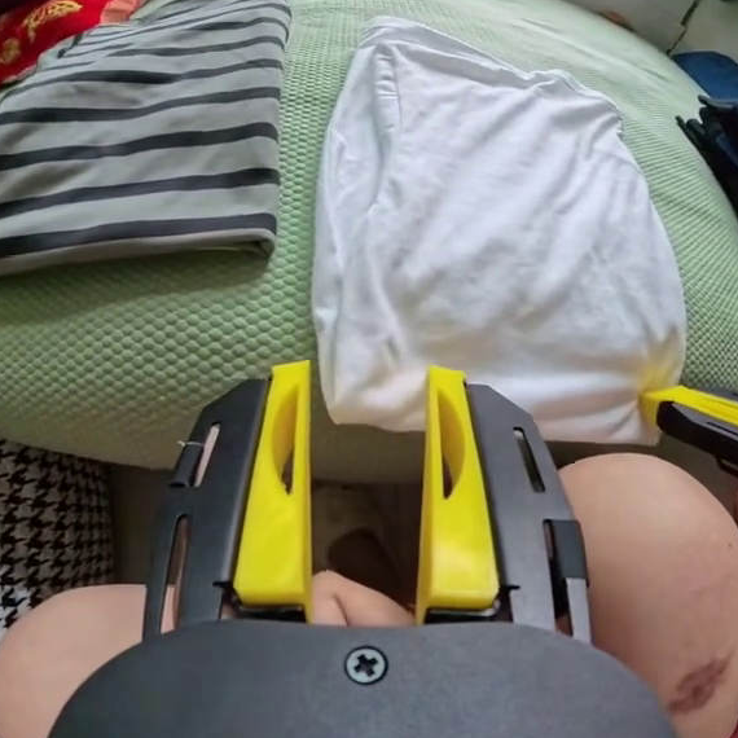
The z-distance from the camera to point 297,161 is 27.2 cm.
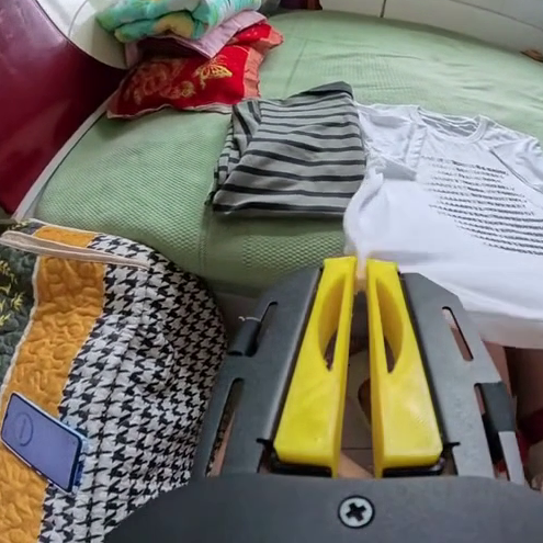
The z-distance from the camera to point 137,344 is 60.3 cm.
